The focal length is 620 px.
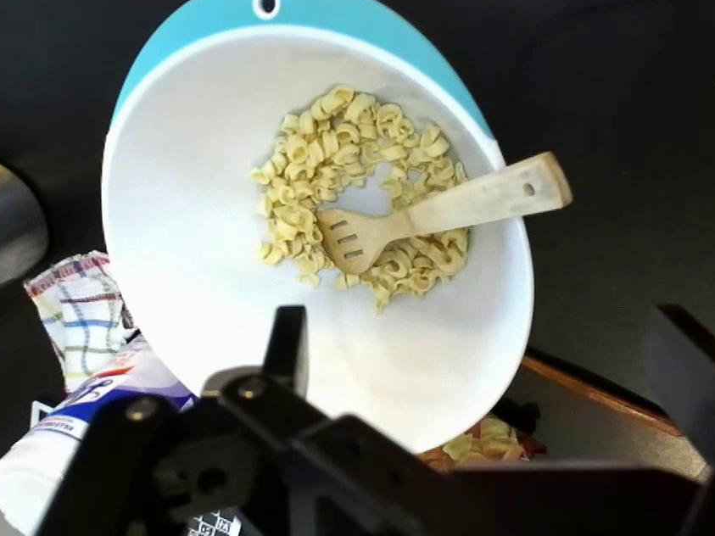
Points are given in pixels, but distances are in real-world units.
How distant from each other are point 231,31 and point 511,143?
232 mm

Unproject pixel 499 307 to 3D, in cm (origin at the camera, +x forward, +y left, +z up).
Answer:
(40.3, -9.2, -2.6)

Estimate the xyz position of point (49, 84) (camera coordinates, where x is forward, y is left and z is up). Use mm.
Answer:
(581, 285, 170)

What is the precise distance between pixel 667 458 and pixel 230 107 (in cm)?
46.9

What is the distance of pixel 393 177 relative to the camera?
488 mm

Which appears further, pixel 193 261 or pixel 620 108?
pixel 193 261

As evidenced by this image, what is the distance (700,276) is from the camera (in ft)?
1.537

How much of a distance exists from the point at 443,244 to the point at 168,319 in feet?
0.716

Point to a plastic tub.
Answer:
(71, 428)

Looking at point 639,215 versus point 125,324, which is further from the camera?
point 125,324

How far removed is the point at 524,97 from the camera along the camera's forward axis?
453mm

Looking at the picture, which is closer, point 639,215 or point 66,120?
point 639,215

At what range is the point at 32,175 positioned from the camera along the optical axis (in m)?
0.634

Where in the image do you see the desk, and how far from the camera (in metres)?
(622, 136), 0.443 metres

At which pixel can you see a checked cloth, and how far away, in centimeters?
(83, 309), 67.0 centimeters

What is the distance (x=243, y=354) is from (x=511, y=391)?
24.6 centimetres

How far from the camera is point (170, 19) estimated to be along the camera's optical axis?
347 mm

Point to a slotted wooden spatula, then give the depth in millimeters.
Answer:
[454,209], 350 millimeters

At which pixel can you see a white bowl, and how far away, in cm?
(189, 221), 47.0 cm

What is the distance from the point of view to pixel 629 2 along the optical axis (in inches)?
16.04

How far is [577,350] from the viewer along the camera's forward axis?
528 millimetres

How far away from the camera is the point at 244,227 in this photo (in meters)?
0.512
